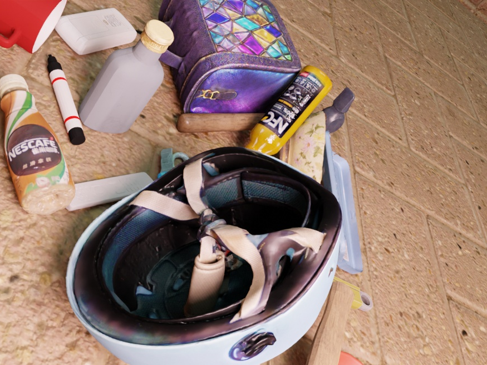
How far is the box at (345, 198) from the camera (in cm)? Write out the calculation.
Edge pixels: (329, 133), (348, 272)
Actual span across the line of sight ≈ 22.0 cm
Span in pixels = √((348 - 329)² + (272 - 133)²) = 140 px
Focal length ≈ 510 px
Distance from the camera = focal length × actual span / span in pixels = 510 × 22.0 / 140 = 80.1 cm
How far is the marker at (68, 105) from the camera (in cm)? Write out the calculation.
Edge pixels: (48, 55), (80, 144)
Actual span across the line of sight ≈ 12.2 cm
Span in pixels = √((80 - 48)² + (144 - 55)²) = 95 px
Distance from the camera = focal length × actual span / span in pixels = 510 × 12.2 / 95 = 65.5 cm
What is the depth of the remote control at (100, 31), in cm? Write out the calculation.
Edge pixels: (60, 37), (131, 24)
Actual span across the line of sight ≈ 10.8 cm
Span in pixels = √((131 - 60)² + (37 - 24)²) = 72 px
Distance from the camera = focal length × actual span / span in pixels = 510 × 10.8 / 72 = 76.5 cm
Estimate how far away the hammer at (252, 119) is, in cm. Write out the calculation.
Edge pixels: (176, 129), (353, 101)
Actual span across the line of sight ≈ 28.7 cm
Span in pixels = √((353 - 176)² + (129 - 101)²) = 179 px
Distance from the camera = focal length × actual span / span in pixels = 510 × 28.7 / 179 = 81.8 cm
